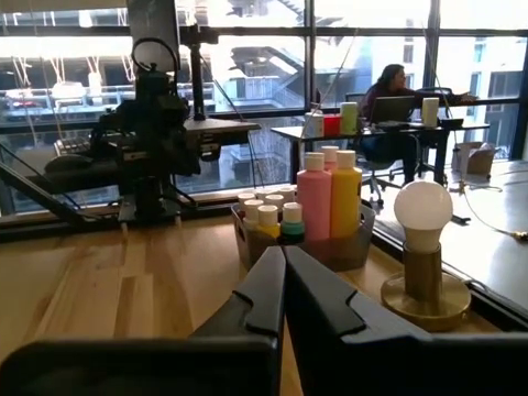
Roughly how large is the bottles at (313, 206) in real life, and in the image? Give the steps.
Real size ~ 12.6 cm
Edge pixels: (313, 152), (313, 240)
Size in pixels = 240 - 152 = 88 px
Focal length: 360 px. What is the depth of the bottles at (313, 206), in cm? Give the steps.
Distance from the camera = focal length * real size / size in pixels = 360 * 12.6 / 88 = 51.5 cm
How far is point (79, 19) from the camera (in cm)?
306.7
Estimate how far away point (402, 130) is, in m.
2.580
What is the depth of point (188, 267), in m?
0.551
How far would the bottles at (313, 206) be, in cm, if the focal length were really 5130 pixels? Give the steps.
Distance from the camera = focal length * real size / size in pixels = 5130 * 12.6 / 88 = 734.5 cm
